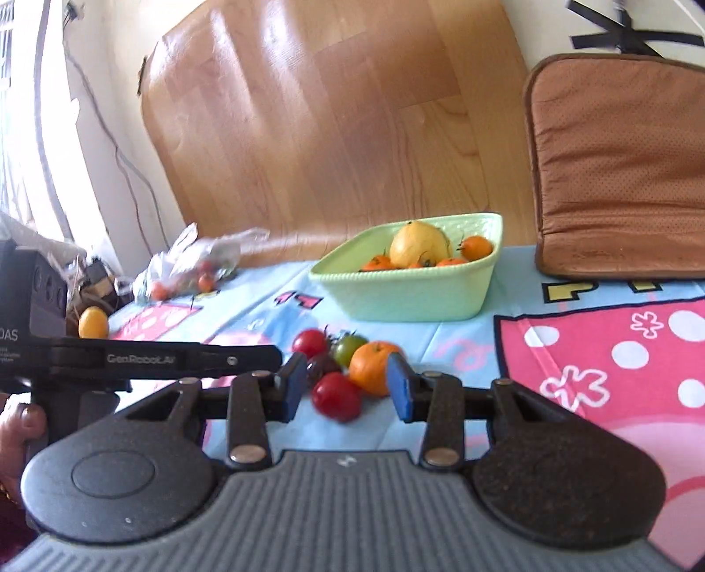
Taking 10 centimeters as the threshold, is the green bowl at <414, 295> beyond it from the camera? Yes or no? yes
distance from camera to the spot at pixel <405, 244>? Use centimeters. around 32.1 centimeters
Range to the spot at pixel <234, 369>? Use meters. around 0.173 meters
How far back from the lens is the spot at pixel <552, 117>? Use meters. around 0.292 meters
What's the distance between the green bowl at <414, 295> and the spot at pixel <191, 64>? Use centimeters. around 60.7 centimeters
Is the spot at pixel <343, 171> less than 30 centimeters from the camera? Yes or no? no
